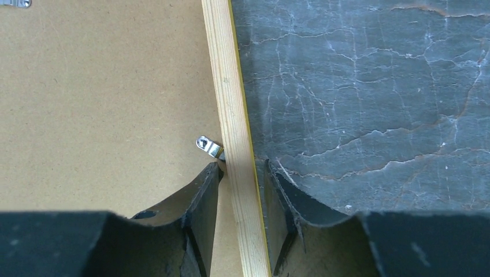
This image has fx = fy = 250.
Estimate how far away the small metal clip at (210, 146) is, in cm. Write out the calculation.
True size ≈ 2.0 cm
Endpoints: (198, 139), (224, 156)
Size in the image = √((224 − 198)² + (156 − 139)²) = 31 px
Depth = focal length × true size ÷ size in the image = 250 × 2.0 ÷ 31 = 16.1 cm
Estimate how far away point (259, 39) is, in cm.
15.7
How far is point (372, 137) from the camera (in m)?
0.155
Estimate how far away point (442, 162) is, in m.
0.153
